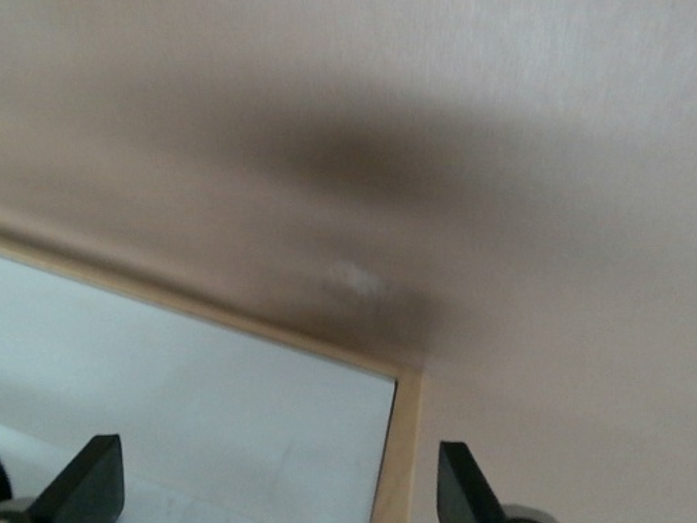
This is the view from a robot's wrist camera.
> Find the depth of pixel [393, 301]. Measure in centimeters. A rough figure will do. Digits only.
25
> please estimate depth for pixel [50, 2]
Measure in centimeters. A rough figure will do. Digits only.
23
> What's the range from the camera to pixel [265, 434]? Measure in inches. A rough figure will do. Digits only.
8
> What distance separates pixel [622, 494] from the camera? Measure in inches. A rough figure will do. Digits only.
10
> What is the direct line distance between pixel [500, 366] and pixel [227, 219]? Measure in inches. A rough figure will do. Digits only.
6
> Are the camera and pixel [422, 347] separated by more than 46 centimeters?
no
